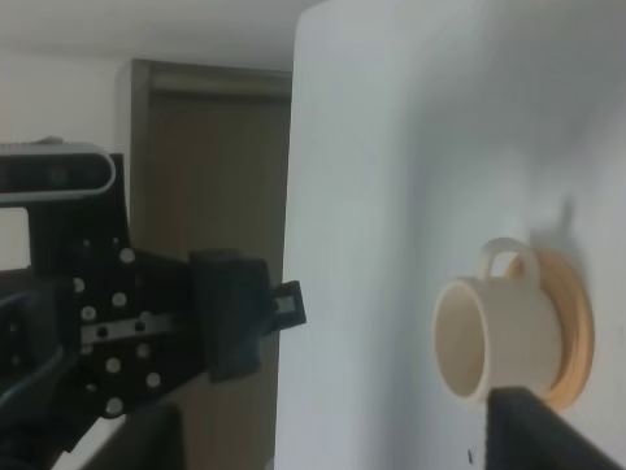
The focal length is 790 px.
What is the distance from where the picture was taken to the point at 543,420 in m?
0.10

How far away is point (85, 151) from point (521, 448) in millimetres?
204

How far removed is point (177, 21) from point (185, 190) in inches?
11.47

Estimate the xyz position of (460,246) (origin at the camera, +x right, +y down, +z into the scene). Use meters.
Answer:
(0.083, 0.006, 0.448)

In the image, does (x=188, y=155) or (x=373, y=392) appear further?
(x=188, y=155)

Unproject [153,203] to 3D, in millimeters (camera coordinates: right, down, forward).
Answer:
(-208, -42, 1035)

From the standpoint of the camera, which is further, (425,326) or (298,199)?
(298,199)

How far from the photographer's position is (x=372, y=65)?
1.901 ft

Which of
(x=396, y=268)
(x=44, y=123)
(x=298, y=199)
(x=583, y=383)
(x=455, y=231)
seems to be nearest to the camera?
(x=583, y=383)

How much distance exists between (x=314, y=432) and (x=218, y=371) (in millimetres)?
413

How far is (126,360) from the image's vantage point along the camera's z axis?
303 mm

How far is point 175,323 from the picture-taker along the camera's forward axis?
0.31m

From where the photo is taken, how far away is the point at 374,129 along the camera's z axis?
57.2 centimetres

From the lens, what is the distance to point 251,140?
1.06 metres

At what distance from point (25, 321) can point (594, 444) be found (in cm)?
23.3

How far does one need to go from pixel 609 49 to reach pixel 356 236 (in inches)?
11.85

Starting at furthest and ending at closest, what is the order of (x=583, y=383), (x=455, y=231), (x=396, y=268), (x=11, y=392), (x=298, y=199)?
(x=298, y=199) → (x=396, y=268) → (x=455, y=231) → (x=583, y=383) → (x=11, y=392)

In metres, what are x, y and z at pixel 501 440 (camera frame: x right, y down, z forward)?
(0.026, 0.028, 0.109)

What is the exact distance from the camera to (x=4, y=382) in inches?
10.73

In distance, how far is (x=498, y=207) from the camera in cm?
41.0

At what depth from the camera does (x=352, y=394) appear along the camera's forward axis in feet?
2.00

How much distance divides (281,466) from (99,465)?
743 millimetres

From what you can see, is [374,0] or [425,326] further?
[374,0]
